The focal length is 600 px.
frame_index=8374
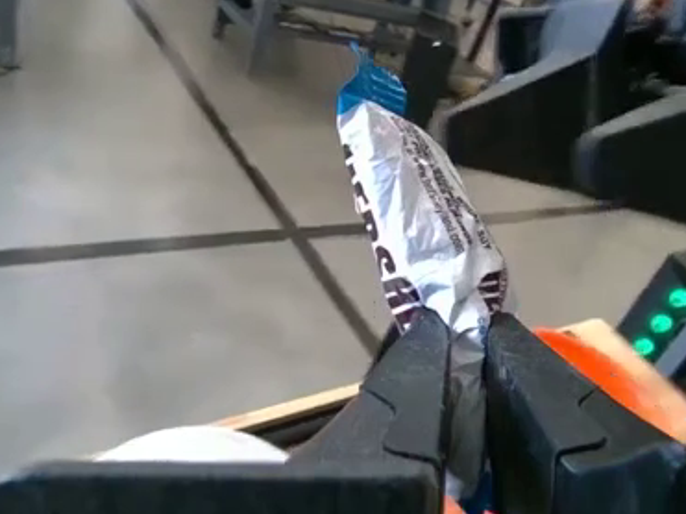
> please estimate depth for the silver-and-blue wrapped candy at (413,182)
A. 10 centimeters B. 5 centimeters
A. 10 centimeters
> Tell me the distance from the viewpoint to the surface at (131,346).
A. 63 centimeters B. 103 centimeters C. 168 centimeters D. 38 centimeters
C. 168 centimeters
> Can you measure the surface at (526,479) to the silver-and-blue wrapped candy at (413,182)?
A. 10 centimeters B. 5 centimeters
B. 5 centimeters
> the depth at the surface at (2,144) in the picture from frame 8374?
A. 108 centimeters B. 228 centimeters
B. 228 centimeters
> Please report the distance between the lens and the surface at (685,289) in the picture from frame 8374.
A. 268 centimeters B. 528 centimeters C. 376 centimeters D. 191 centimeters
D. 191 centimeters
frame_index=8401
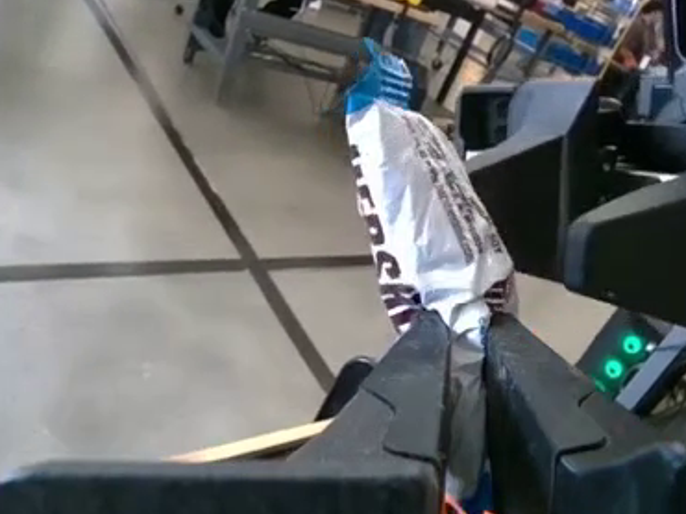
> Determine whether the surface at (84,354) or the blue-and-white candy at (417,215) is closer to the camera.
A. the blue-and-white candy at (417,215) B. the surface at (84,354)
A. the blue-and-white candy at (417,215)
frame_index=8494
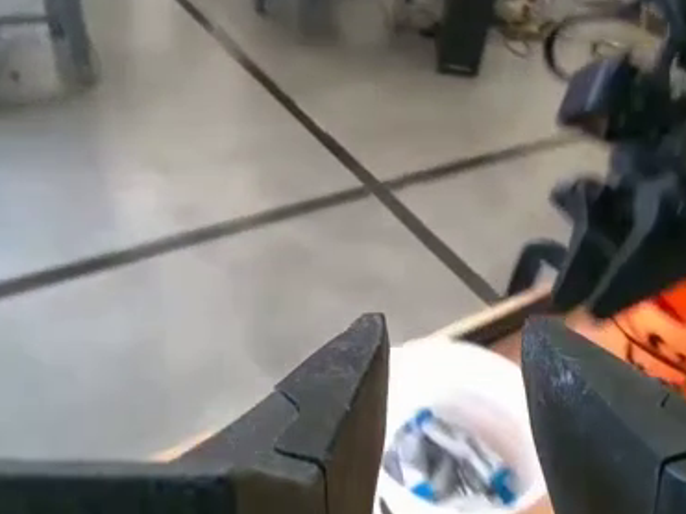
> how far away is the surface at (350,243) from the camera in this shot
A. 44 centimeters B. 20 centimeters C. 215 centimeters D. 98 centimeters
C. 215 centimeters
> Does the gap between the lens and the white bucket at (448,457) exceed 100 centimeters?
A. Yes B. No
B. No
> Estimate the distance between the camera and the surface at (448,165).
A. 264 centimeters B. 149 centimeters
A. 264 centimeters
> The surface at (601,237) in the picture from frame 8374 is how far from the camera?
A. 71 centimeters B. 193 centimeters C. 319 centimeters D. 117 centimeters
C. 319 centimeters
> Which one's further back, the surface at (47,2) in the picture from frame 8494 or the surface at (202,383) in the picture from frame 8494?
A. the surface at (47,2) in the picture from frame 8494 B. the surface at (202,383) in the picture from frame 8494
A. the surface at (47,2) in the picture from frame 8494
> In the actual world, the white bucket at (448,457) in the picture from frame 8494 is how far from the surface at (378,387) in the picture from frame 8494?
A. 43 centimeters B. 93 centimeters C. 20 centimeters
A. 43 centimeters
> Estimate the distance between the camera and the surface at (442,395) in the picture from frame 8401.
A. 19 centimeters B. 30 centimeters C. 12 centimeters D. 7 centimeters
D. 7 centimeters
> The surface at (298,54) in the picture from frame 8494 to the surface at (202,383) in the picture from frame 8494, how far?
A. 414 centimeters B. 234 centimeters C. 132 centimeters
B. 234 centimeters
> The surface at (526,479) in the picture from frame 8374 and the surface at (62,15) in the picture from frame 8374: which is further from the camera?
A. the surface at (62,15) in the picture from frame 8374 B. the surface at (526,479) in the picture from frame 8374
A. the surface at (62,15) in the picture from frame 8374
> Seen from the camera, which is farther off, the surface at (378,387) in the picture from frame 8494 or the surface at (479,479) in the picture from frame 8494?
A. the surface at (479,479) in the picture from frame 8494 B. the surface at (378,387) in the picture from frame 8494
A. the surface at (479,479) in the picture from frame 8494
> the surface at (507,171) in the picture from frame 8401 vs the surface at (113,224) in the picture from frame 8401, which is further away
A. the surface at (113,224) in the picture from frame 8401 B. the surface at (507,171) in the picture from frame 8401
A. the surface at (113,224) in the picture from frame 8401
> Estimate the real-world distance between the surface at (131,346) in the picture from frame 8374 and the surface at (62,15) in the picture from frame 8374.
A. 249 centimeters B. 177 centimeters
A. 249 centimeters
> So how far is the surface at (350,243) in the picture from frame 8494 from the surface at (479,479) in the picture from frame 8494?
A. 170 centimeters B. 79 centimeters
A. 170 centimeters
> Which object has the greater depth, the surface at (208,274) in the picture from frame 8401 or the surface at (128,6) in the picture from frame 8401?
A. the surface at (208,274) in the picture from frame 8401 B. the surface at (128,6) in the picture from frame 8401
B. the surface at (128,6) in the picture from frame 8401
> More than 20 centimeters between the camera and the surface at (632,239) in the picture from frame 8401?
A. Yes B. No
B. No
